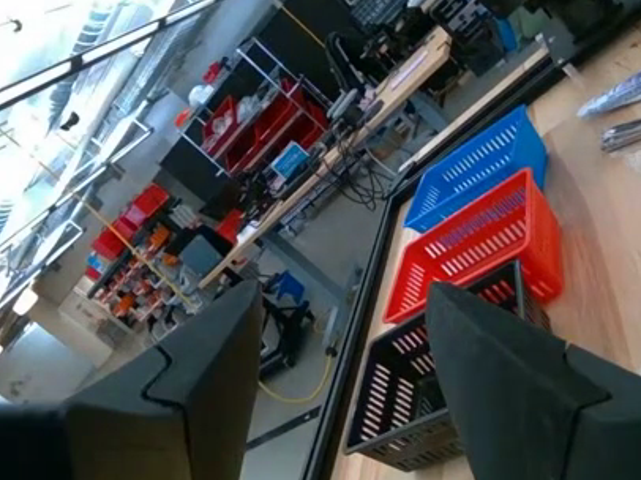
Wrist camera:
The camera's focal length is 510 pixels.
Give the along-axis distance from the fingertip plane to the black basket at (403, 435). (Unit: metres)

Moving straight along its axis, the tool tip reaches the level of the black basket at (403, 435) after 0.168 m.

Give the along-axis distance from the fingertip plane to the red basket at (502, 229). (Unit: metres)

Moving straight along its axis, the tool tip reaches the level of the red basket at (502, 229) after 0.337 m.

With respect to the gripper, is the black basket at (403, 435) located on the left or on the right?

For alignment with the black basket at (403, 435), the direction of travel is right.

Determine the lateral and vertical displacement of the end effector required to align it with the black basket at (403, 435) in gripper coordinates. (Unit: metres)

The in-plane displacement from the gripper axis to the black basket at (403, 435) amounts to 0.056 m to the right and 0.190 m down.

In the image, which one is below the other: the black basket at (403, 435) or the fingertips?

The black basket at (403, 435) appears below the fingertips in the image.

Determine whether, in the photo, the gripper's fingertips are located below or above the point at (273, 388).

The gripper's fingertips appear above the point at (273, 388) in the photo.

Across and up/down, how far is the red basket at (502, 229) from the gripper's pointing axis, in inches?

In the tool frame, pointing the fingers straight at the red basket at (502, 229) calls for a shift of 6.8 in to the right and 4.4 in down.

